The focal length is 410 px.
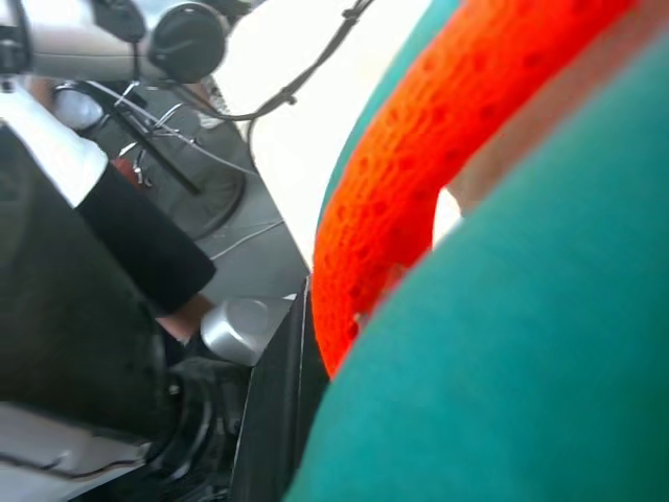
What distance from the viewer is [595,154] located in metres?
0.047

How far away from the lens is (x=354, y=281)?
0.065 m

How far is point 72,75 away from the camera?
31.4 centimetres

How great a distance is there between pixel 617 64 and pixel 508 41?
12 millimetres

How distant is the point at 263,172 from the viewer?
0.437m

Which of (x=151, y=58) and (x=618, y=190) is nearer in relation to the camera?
(x=618, y=190)

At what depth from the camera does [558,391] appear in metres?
0.047

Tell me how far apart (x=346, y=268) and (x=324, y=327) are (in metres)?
0.011

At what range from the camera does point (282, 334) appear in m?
0.075

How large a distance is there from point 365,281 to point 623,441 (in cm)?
3.7

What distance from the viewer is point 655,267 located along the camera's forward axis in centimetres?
4.5

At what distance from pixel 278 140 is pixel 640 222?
435mm

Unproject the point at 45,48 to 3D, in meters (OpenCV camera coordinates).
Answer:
(-0.204, -0.145, 0.293)

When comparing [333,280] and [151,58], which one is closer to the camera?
[333,280]

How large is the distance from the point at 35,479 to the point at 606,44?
0.883 feet

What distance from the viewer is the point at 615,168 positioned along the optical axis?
0.151ft

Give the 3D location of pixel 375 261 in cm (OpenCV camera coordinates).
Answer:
(0.7, 0.2, 6.4)

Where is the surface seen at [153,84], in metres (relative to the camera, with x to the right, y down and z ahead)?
(-0.145, -0.137, 0.337)

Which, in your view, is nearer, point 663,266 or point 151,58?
point 663,266

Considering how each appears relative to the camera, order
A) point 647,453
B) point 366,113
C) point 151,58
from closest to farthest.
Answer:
point 647,453 → point 366,113 → point 151,58

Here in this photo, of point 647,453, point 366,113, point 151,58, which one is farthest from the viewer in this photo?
point 151,58

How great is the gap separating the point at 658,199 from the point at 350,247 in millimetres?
38

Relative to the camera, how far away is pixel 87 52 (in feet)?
0.997
